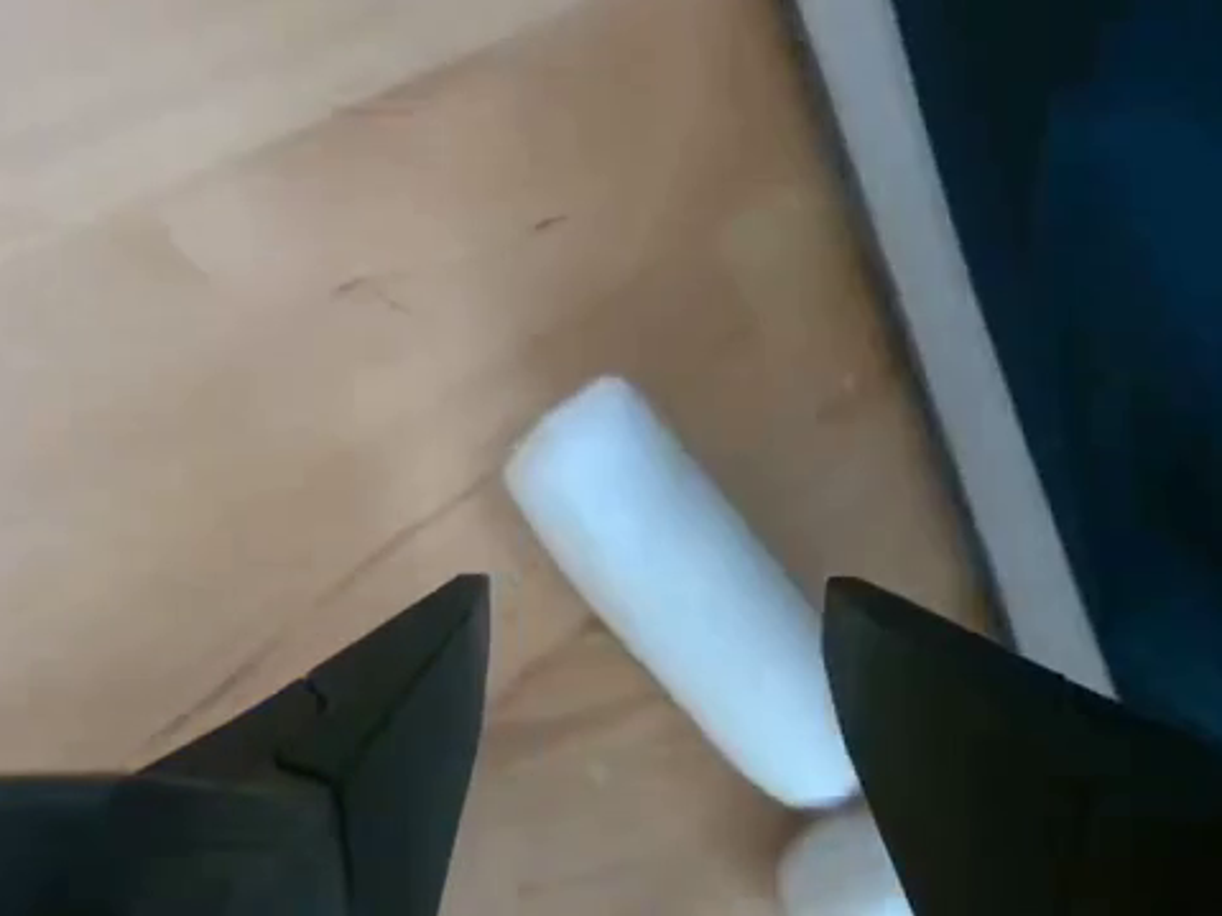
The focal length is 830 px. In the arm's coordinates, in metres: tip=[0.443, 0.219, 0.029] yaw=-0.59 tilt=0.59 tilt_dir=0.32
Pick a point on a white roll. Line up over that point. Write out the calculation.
White roll: pixel (659, 552)
Spot straight below the gripper: (605, 594)
Error right in the image ≈ 0.006 m
Error up in the image ≈ 0.007 m
Image right, in the arm's axes = (cos(yaw), sin(yaw)) = (cos(-0.59), sin(-0.59)) = (0.831, -0.556)
Image up, in the arm's axes = (-sin(yaw), cos(yaw)) = (0.556, 0.831)
Move = error right × image right + error up × image up = 0.006 × (0.831, -0.556) + 0.007 × (0.556, 0.831) = (0.009, 0.002) m
New position = tip + move = (0.443, 0.219) + (0.009, 0.002) = (0.452, 0.221) m
Length of the move = √(0.009² + 0.002²) = 0.009 m
Lined up before the move (within 0.02 m)? 0.009 < 0.02, so yes
